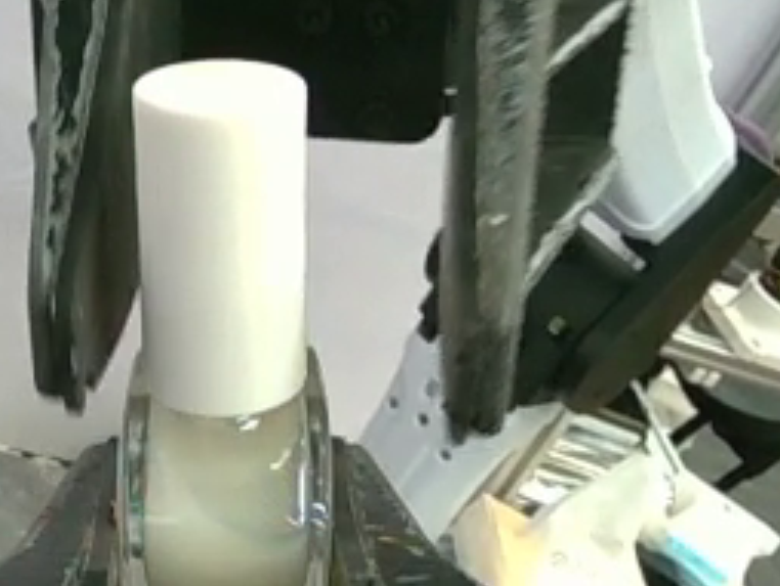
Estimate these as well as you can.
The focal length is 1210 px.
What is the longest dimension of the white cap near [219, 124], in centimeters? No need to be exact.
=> 3 centimeters
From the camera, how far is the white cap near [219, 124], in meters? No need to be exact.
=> 0.10 meters
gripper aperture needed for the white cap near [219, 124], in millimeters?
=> 15 millimeters
